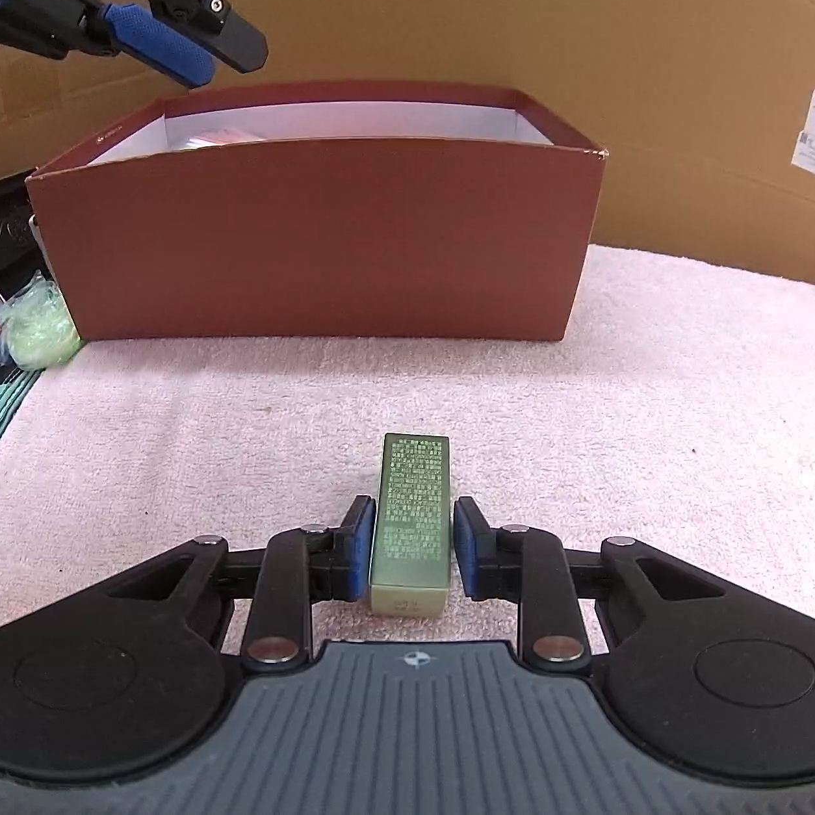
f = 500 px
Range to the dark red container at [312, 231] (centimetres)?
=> approximately 19.7 cm
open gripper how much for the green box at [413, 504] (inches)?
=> approximately 0.7 in
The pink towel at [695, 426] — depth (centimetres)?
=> approximately 22.0 cm
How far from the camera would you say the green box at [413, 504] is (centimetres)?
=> approximately 12.5 cm
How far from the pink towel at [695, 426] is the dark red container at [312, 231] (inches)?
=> approximately 8.0 in
